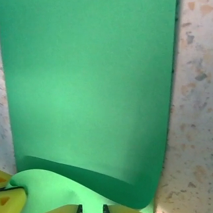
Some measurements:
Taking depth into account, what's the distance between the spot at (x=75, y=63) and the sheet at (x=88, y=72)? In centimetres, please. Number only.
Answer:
0.8
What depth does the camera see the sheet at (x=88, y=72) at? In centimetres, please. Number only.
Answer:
10.7
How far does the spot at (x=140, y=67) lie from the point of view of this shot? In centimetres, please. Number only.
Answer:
9.2
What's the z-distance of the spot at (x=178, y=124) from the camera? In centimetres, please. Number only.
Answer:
8.7
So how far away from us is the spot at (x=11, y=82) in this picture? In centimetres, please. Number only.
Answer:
14.4
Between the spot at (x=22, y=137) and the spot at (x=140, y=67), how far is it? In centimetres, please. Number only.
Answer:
8.8
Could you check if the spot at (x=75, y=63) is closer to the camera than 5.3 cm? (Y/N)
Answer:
N
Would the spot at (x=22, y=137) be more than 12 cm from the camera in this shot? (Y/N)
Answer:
Y
